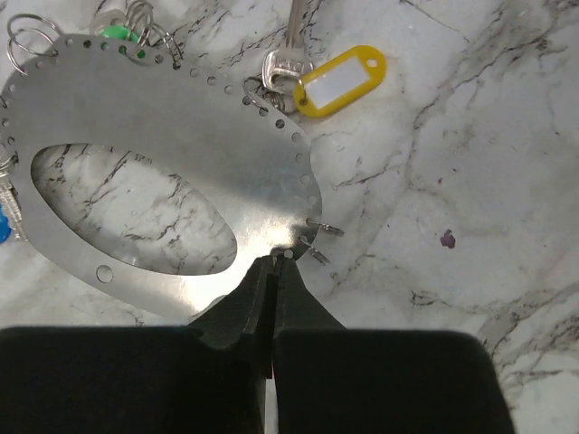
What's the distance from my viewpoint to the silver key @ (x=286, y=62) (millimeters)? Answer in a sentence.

I'd say 175 millimetres.

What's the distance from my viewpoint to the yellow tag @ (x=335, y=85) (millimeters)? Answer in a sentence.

I'd say 172 millimetres.

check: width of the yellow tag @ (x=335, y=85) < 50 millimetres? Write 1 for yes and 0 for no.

1

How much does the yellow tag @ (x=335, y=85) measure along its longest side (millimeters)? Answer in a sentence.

It comes to about 48 millimetres.

